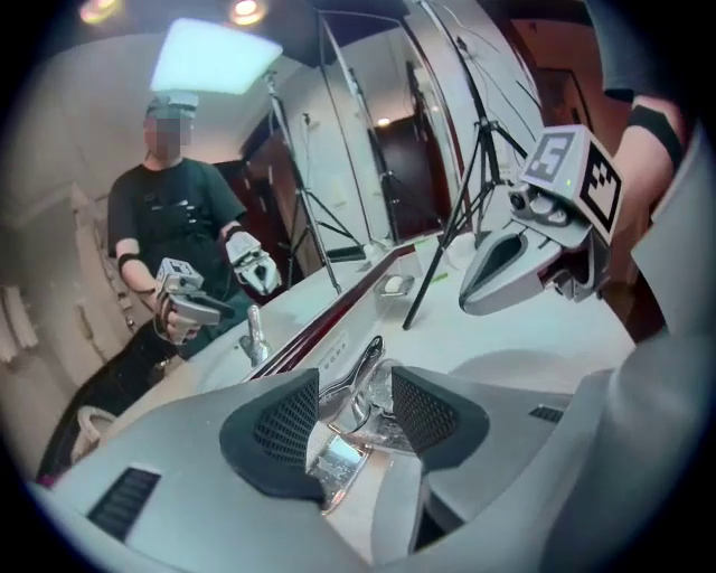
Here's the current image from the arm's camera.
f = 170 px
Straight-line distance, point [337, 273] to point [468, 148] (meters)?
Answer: About 0.796 m.
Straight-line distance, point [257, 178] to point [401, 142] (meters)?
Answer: About 1.409 m.
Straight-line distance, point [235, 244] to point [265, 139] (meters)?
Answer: About 1.424 m.
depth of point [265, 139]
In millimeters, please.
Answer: Close to 1112 mm.
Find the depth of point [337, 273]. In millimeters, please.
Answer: I'd say 846 mm.
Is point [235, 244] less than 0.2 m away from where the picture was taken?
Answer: no
